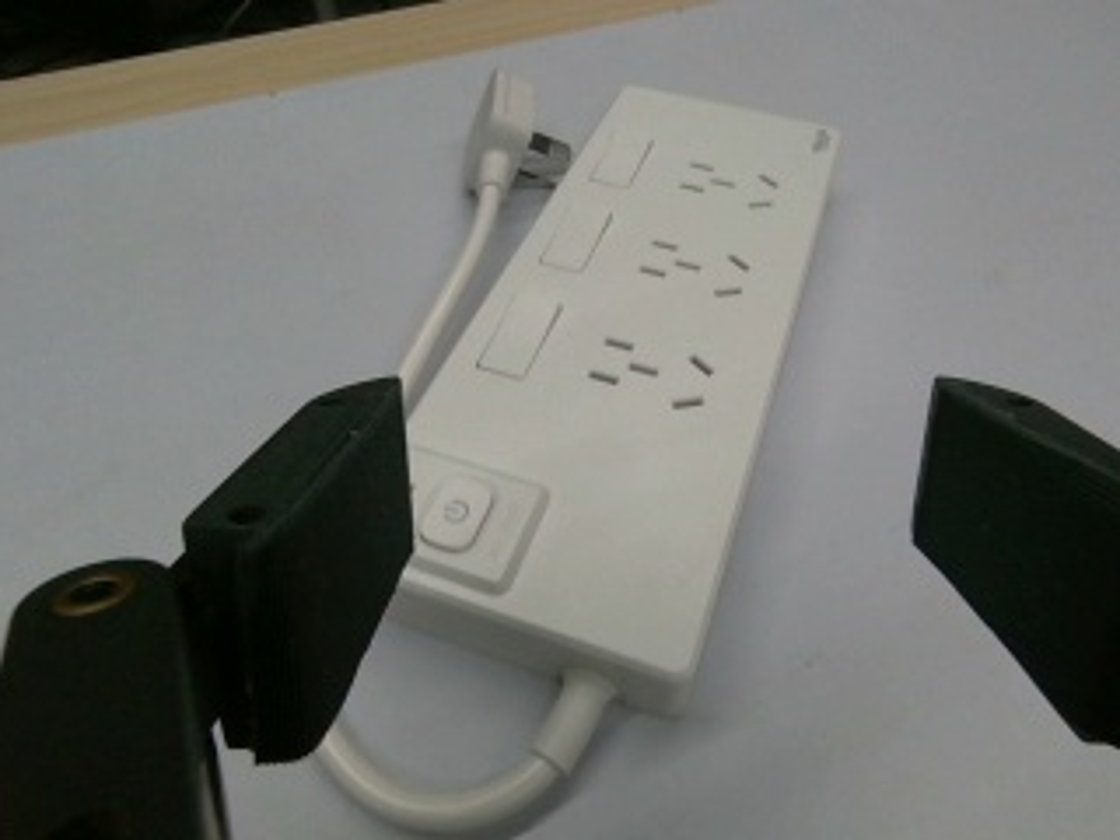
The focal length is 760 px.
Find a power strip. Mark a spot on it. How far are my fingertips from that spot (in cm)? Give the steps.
Where the fingertips would meet: pixel (684, 434), depth ≈ 11.2 cm
Power strip: pixel (586, 421), depth ≈ 19.4 cm
Forward = object depth - fingertip depth = 19.4 - 11.2 = 8.2 cm
Right of the fingertips ≈ -1.8 cm
Down from the fingertips ≈ -0.2 cm
Distance = √(forward² + right² + down²) = √(8.2² + (-1.8)² + (-0.2)²) = 8.4 cm
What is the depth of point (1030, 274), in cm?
26.7
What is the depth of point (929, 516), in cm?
10.6
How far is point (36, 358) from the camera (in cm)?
23.3
